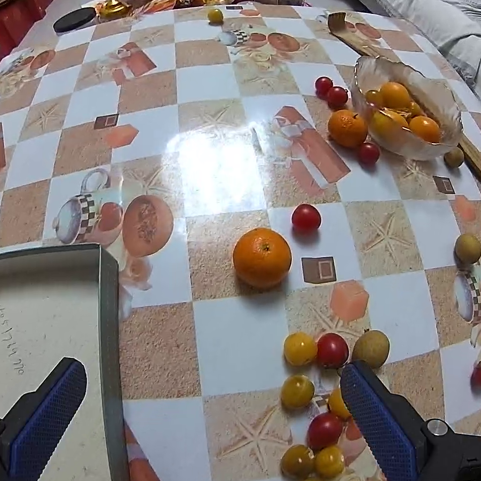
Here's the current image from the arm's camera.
(1) With the gripper opened to 0.83 inches, will the orange at [262, 254] fit between the fingers? Write 1 for yes and 0 for no.
Solution: 0
(2) Let me check the distance from the orange at [262, 254] to the red cherry tomato at [331, 346]. In inches, please. Tell me briefly.
Solution: Roughly 2.9 inches in a straight line.
(3) Checking: how far is the red cherry tomato at [331, 346] from my camera right now (inches)? Tell me briefly.
Solution: 7.2 inches or so.
